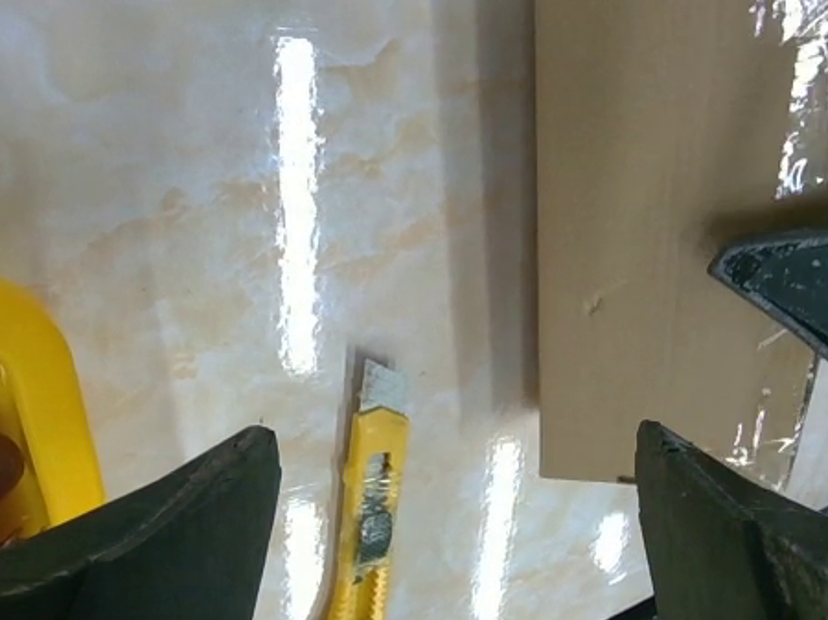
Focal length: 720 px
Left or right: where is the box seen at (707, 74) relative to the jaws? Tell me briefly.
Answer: The box seen at (707, 74)? right.
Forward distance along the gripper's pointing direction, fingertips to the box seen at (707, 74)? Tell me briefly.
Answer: Estimated 120 millimetres.
